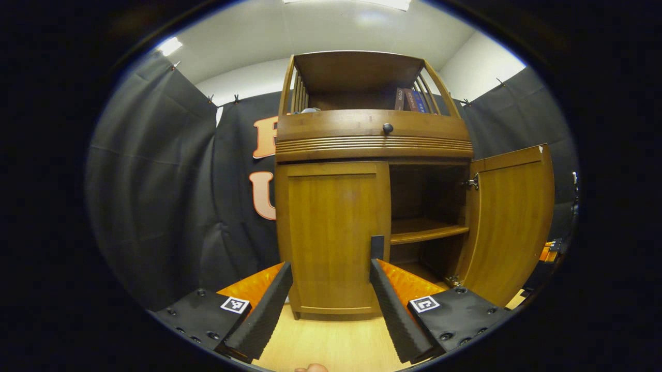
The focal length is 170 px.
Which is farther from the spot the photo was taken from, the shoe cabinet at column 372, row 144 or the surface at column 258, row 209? surface at column 258, row 209
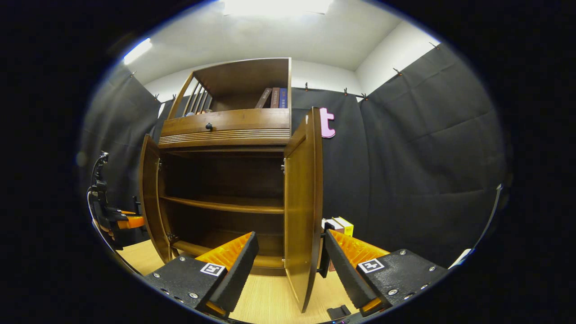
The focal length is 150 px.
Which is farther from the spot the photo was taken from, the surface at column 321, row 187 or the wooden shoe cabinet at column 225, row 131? wooden shoe cabinet at column 225, row 131
